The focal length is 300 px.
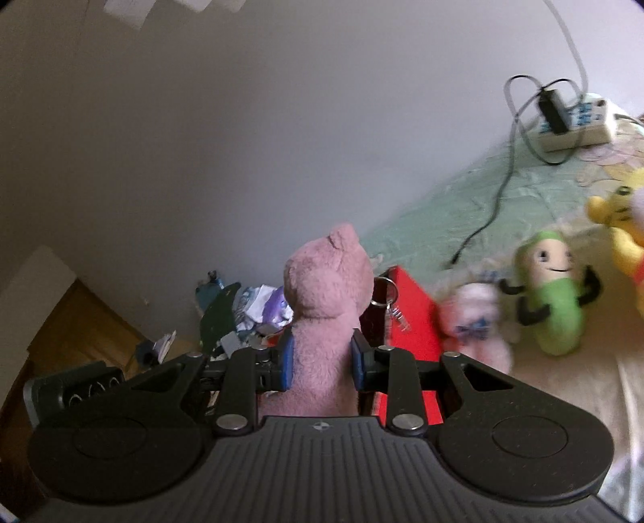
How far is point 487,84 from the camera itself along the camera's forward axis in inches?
17.12

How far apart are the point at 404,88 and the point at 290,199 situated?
0.41m

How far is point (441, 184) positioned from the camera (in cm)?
62.3

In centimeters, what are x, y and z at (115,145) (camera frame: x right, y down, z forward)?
(-72.0, -40.2, 79.8)

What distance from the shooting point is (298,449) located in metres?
0.05

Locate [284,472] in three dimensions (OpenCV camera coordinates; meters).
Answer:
(-0.007, 0.037, 0.044)

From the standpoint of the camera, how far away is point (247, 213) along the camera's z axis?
856 millimetres

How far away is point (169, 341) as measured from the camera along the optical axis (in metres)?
1.27

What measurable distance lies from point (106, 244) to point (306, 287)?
5.379ft

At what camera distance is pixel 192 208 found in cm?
90.8

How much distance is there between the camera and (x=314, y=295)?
129 millimetres

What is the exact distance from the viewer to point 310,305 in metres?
0.13

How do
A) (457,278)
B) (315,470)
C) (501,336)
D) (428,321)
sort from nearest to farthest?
(315,470), (501,336), (428,321), (457,278)

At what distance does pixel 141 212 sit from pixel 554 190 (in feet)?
4.08

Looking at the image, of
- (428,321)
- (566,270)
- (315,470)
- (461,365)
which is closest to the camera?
(315,470)

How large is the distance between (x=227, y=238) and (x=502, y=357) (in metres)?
0.88

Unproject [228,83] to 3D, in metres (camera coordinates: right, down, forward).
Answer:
(-0.220, -0.414, 0.582)

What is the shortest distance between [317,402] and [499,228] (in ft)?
1.35

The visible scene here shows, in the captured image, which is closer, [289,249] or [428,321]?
[428,321]

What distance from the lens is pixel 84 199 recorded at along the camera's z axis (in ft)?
3.52

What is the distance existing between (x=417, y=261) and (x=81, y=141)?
1.26 metres

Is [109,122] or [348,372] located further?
[109,122]

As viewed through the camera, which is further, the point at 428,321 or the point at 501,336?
the point at 428,321
